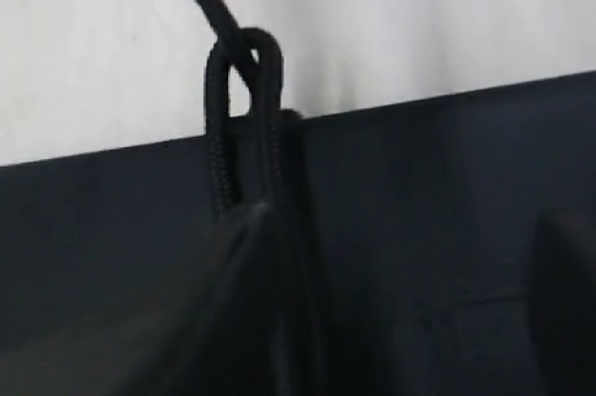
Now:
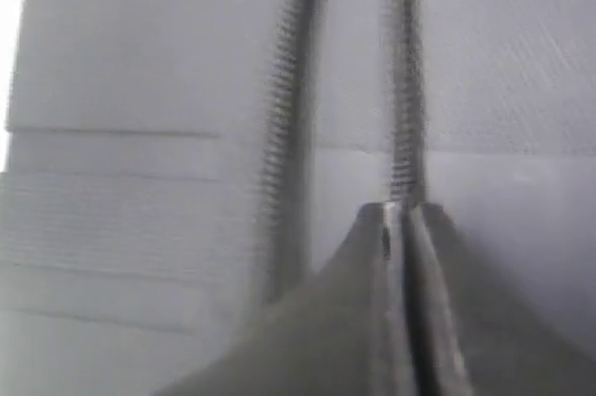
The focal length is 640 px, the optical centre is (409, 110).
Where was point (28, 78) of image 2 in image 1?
out of view
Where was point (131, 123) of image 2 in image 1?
out of view
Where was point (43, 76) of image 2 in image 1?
out of view
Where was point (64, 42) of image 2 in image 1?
out of view
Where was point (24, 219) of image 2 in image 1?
out of view
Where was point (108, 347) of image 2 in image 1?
out of view
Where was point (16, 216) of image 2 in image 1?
out of view
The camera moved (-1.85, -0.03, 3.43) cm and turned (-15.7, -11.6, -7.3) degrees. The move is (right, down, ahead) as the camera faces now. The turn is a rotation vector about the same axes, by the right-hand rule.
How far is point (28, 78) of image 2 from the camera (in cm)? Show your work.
Match in image 1: out of view, so can't triangulate
Estimated depth ≈ 19.3 cm
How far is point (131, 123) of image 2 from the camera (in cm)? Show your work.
Match in image 1: out of view, so can't triangulate
Estimated depth ≈ 17.9 cm
